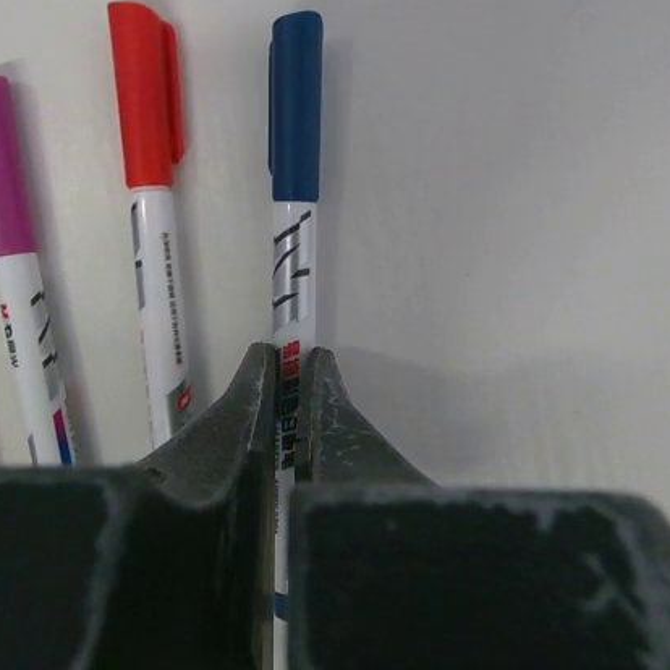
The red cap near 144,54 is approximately 0.014 m in width.
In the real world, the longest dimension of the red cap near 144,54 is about 0.040 m.
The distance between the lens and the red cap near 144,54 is 0.141 m.
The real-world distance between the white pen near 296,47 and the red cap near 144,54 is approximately 0.034 m.
